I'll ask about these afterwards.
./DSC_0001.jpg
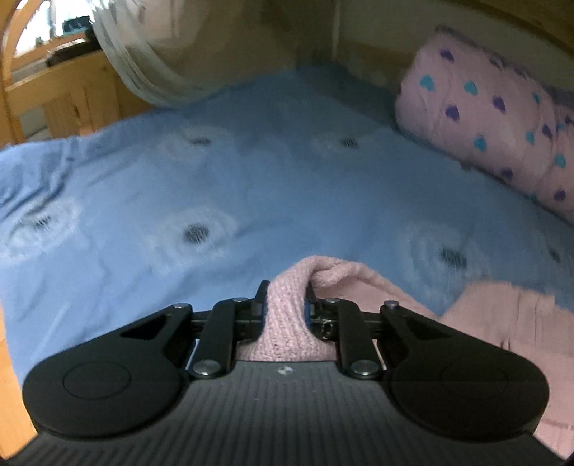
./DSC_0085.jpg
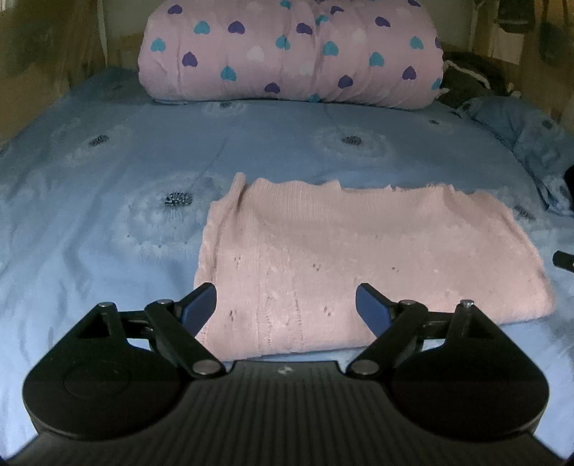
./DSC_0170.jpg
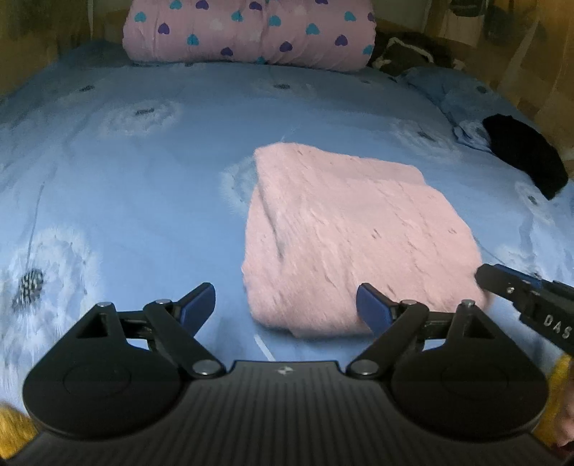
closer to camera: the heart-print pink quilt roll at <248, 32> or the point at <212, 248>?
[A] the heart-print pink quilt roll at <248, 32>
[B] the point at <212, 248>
[B] the point at <212, 248>
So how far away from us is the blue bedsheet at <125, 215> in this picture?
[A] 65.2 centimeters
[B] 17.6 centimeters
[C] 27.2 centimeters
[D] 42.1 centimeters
[C] 27.2 centimeters
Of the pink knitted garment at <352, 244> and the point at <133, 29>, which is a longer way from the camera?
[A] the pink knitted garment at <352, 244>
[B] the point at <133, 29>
[B] the point at <133, 29>
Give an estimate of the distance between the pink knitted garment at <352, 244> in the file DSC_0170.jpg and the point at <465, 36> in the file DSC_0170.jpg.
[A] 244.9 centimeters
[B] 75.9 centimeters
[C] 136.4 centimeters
[C] 136.4 centimeters
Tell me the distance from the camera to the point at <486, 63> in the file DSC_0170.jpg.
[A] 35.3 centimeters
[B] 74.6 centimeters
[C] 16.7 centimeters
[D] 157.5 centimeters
[B] 74.6 centimeters
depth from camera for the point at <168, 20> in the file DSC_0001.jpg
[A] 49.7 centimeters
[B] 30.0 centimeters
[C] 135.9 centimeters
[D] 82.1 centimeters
[A] 49.7 centimeters
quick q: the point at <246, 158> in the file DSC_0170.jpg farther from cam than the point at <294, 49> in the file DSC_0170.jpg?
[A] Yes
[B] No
[B] No
